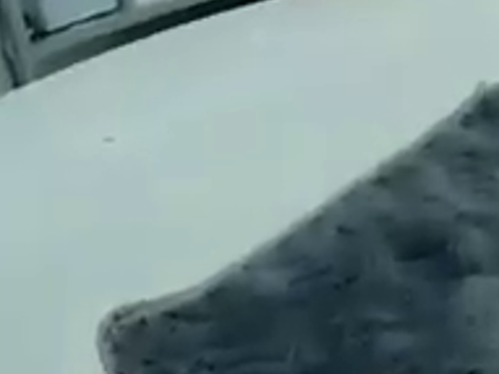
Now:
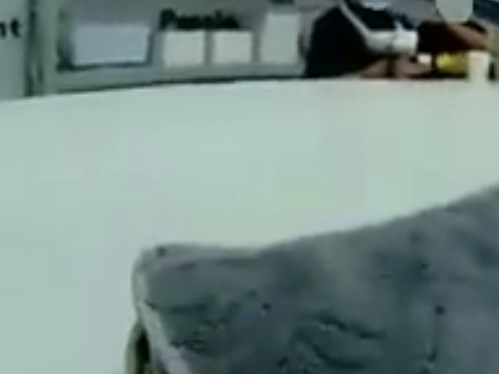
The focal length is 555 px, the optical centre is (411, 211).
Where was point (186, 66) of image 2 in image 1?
[158, 2]
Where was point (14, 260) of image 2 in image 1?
[8, 314]
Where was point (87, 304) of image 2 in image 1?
[72, 351]
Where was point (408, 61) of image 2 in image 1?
out of view
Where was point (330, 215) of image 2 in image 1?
[277, 192]
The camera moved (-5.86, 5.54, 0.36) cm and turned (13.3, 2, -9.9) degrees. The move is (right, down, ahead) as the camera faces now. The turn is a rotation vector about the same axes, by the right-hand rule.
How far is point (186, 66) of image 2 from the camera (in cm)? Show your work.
In image 1: (158, 2)
Lens distortion: too large to triangulate
Depth ≈ 238.4 cm
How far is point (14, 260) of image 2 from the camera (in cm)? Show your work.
In image 1: (8, 314)
Lens distortion: too large to triangulate
Depth ≈ 25.5 cm
